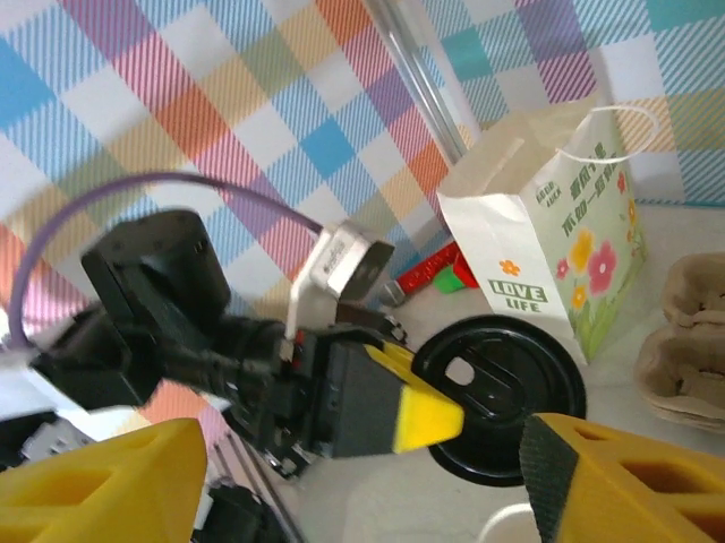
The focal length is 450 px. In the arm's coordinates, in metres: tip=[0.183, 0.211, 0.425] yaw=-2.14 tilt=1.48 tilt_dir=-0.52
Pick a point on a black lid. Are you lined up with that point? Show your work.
Black lid: pixel (527, 376)
Where the gripper would land if lowered vertically: below the image
Gap right in the image ≈ 0.029 m
Gap up in the image ≈ 0.112 m
Image right, in the arm's axes = (cos(yaw), sin(yaw)) = (cos(-2.14), sin(-2.14)) = (-0.539, -0.842)
Image up, in the arm's axes = (-sin(yaw), cos(yaw)) = (0.842, -0.539)
Move = gap right × image right + gap up × image up = 0.029 × (-0.539, -0.842) + 0.112 × (0.842, -0.539) = (0.079, -0.085) m
New position = tip + move = (0.183, 0.211) + (0.079, -0.085) = (0.262, 0.126) m
Distance to move = √(0.079² + (-0.085)²) = 0.116 m
Lined up (within 0.02 m)? 0.116 ≥ 0.02, so no
